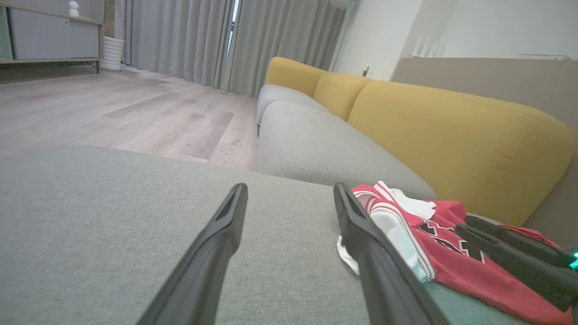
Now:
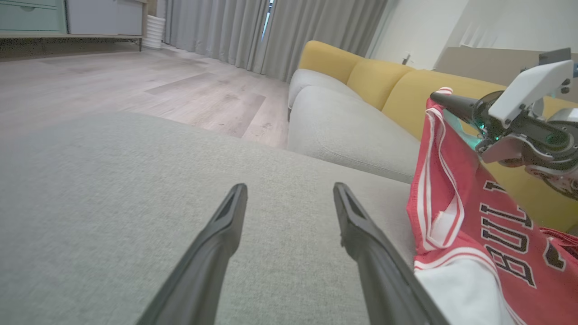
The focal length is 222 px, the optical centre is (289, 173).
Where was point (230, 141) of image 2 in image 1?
[187, 169]
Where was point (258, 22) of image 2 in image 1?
[222, 40]
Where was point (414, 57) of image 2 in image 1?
[373, 69]
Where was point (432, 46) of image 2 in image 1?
[388, 58]
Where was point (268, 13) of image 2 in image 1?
[231, 32]
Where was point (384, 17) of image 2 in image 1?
[342, 32]
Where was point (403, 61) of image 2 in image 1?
[364, 73]
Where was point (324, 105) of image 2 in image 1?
[291, 120]
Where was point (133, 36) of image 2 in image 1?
[89, 59]
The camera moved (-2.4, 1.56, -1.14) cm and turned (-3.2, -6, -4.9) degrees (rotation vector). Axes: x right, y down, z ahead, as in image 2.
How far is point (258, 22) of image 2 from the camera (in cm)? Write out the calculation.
In image 1: (222, 40)
Lens distortion: small
Corrected for the turn = (222, 40) rotated by (3.2, 6, 4.9) degrees = (257, 22)
Parallax in x = 257 - 258 = -1 px, too small to triangulate
Depth: about 300.2 cm
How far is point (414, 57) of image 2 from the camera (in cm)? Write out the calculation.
In image 1: (373, 69)
Lens distortion: small
Corrected for the turn = (373, 69) rotated by (3.2, 6, 4.9) degrees = (414, 57)
Parallax in x = 414 - 414 = 0 px, too small to triangulate
Depth: about 190.7 cm
